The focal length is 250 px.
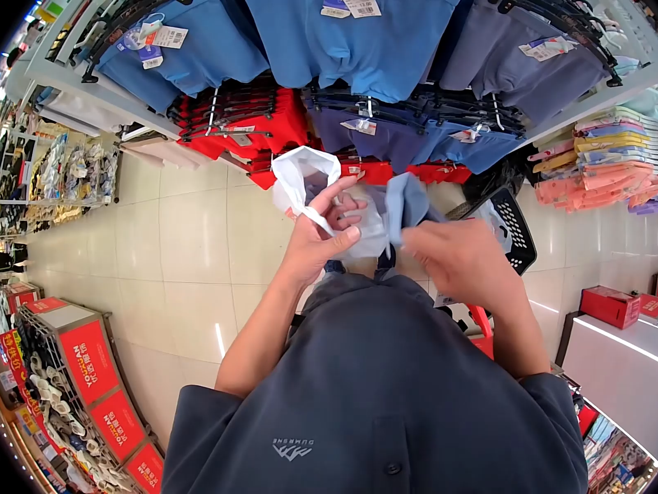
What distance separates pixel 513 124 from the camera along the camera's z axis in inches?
19.47

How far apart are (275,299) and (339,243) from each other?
12.0 centimetres

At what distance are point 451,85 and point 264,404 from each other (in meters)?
0.643

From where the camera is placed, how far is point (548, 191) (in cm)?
77.0

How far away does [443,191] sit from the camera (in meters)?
1.293

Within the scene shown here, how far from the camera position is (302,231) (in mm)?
327

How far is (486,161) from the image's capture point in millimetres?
727

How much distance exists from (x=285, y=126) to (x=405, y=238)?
534mm

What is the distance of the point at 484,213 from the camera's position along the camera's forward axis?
3.247ft

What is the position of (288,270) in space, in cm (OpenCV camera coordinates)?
(-5.4, 3.1, 33.0)

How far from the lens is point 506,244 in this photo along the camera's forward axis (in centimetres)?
102.9

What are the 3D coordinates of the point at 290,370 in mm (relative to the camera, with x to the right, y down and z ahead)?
(-48, 148, 276)

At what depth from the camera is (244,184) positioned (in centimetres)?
145.6

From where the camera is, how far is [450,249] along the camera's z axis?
7.92 inches

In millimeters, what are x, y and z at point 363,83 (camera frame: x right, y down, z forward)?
(68, -340, 446)

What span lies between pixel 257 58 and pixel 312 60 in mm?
115
